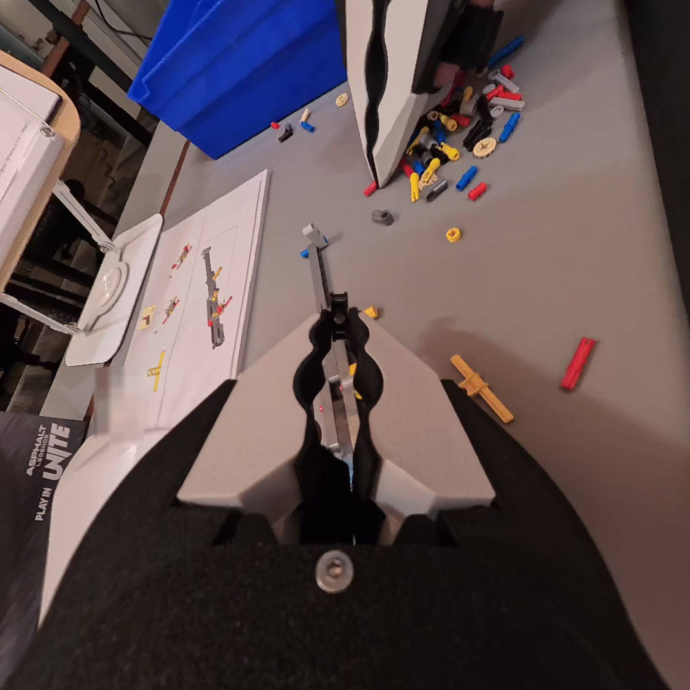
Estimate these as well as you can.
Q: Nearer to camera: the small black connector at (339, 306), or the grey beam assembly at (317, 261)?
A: small black connector
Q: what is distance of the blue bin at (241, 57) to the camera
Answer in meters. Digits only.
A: 0.299
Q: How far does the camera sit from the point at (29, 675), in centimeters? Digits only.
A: 4.0
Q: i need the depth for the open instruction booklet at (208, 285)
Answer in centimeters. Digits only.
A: 31.7
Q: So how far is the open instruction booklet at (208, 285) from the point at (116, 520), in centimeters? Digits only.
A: 29.1
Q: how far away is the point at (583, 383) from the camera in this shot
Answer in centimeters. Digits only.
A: 13.4
